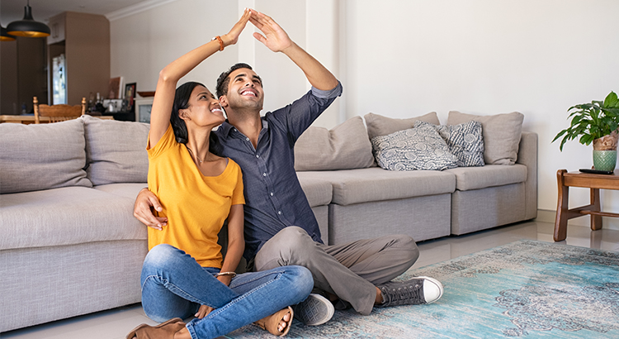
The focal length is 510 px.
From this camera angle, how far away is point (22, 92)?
9844 millimetres

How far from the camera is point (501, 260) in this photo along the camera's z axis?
2.88 m

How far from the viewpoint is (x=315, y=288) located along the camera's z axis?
2033mm

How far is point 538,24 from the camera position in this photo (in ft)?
14.0

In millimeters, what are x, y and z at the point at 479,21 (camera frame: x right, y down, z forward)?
(1533, -1325, 4613)

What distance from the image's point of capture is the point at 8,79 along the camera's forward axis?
385 inches

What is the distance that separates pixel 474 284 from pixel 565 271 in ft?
1.94

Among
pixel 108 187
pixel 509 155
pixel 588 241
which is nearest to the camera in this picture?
pixel 108 187

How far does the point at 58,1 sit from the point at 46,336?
7482 mm

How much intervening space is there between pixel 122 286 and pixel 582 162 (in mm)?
3589

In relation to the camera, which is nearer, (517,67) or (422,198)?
(422,198)

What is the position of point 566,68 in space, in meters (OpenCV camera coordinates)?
(2.06, -0.81, 4.11)

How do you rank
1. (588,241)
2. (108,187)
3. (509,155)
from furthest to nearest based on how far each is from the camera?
1. (509,155)
2. (588,241)
3. (108,187)

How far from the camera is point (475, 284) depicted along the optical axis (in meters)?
2.41

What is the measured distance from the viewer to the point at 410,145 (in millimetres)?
3939

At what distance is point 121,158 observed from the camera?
8.61ft

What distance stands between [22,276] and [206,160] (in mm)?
745

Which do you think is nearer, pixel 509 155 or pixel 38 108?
pixel 509 155

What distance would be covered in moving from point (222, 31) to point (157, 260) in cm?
574

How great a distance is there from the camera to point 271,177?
2035 mm

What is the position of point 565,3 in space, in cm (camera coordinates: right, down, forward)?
(205, -132, 411)

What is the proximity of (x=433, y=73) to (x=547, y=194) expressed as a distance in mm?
1543
